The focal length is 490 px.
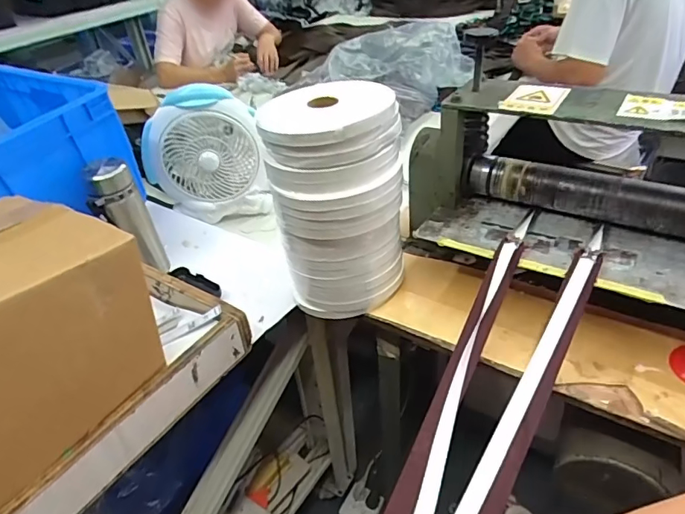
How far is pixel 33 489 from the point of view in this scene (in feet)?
1.496

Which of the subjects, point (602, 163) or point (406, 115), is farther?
point (602, 163)

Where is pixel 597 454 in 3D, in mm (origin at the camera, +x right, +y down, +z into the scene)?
(319, 247, 613)

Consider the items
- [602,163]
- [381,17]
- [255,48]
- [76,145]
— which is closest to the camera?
[76,145]

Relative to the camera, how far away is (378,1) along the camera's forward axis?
2.507m

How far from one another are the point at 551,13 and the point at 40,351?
217.2 centimetres

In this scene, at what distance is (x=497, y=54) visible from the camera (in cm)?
169.5

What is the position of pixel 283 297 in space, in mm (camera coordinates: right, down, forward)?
(-91, 63, 756)

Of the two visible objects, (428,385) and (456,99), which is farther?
(428,385)

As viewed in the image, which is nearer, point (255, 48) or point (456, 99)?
point (456, 99)

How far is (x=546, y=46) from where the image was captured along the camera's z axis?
1.674 metres

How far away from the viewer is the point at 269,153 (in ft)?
1.893

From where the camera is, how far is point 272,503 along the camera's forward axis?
1016 millimetres

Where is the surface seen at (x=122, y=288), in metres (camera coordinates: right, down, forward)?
(-0.225, 0.032, 0.500)

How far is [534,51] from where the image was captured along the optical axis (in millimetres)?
1640

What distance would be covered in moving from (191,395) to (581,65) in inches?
48.92

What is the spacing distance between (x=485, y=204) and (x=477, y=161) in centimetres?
6.5

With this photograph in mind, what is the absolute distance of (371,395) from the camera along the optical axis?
1.532 metres

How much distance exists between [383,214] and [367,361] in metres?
1.071

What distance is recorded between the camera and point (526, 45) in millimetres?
1654

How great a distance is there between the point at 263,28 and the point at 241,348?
1.792 metres

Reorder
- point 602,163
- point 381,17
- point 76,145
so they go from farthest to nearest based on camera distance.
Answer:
point 381,17 → point 602,163 → point 76,145

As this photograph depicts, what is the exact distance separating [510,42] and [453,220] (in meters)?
1.412
